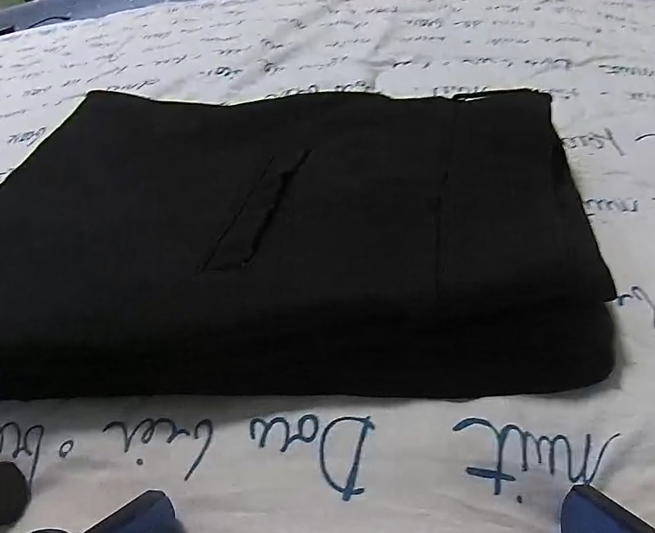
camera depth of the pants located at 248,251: 0.206 m.
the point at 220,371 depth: 0.180 m.
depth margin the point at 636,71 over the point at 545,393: 0.222 m.
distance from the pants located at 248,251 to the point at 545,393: 0.108 m.
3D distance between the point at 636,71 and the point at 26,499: 0.450 m.
